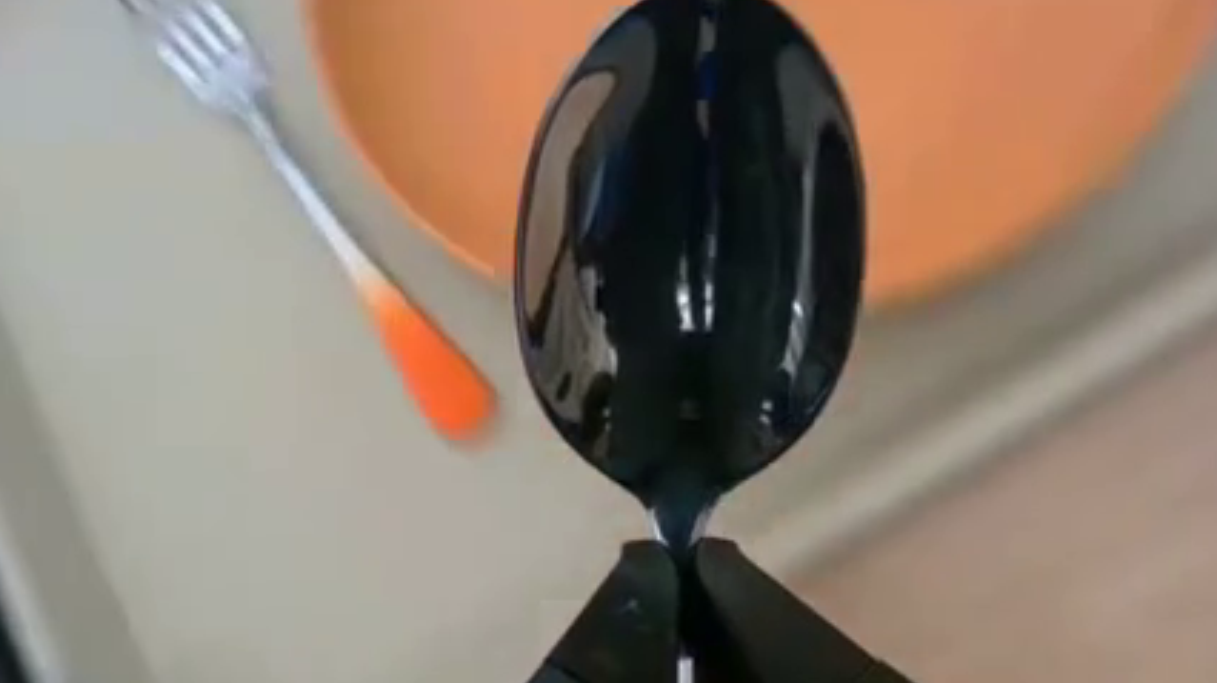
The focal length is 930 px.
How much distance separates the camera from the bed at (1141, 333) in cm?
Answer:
This image doesn't seem to have a bed in it.
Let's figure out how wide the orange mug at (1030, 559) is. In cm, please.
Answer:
I can't spot any orange mug.
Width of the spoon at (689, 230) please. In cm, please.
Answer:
About 5.0 centimetres.
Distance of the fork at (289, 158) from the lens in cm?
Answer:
Depth: 32.0 centimetres.
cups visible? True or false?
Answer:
False
